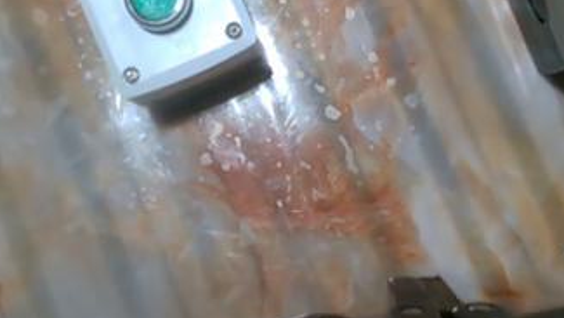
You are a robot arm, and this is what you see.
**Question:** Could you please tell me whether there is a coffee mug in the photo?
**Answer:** No, there is no coffee mug in the photo.

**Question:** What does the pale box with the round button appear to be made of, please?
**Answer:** Plastic, by the look of it

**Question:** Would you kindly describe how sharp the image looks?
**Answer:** The image is rather soft and slightly blurry.

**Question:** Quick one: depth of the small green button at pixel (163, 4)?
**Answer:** approx. 34.9 centimeters

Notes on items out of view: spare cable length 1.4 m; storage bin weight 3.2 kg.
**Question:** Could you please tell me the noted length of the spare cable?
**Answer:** The spare cable is noted as 1.4 m long.

